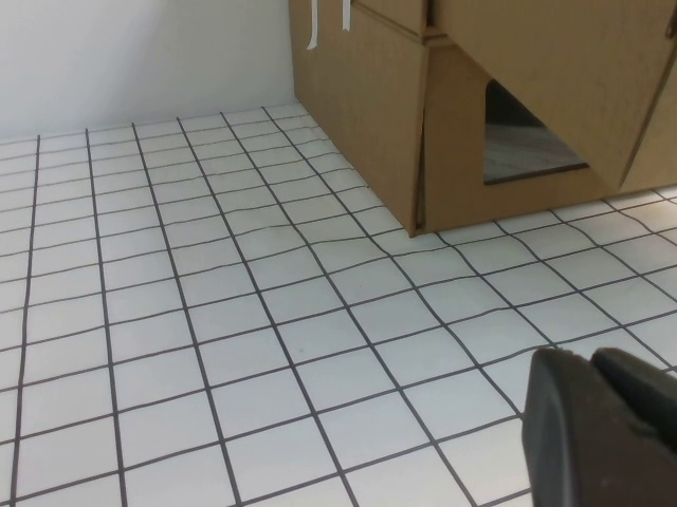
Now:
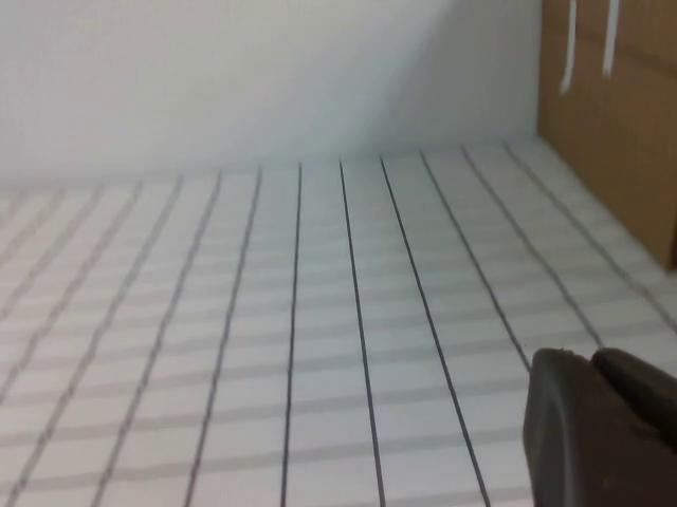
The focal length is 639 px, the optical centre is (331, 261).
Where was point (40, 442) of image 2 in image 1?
out of view
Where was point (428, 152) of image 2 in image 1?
[185, 116]
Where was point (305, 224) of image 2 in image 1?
[41, 204]
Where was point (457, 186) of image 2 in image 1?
[216, 153]
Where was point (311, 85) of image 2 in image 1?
[37, 40]
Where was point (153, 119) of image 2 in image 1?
out of view
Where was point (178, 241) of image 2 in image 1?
out of view
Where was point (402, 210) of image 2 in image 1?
[156, 183]
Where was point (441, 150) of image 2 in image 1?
[198, 114]
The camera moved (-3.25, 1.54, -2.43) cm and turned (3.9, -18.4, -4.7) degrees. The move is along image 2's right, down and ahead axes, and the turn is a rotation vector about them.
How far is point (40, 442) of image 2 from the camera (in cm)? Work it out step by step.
Match in image 1: out of view, so can't triangulate
Depth ≈ 39.4 cm
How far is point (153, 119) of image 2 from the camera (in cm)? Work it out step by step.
Match in image 1: out of view, so can't triangulate
Depth ≈ 76.1 cm
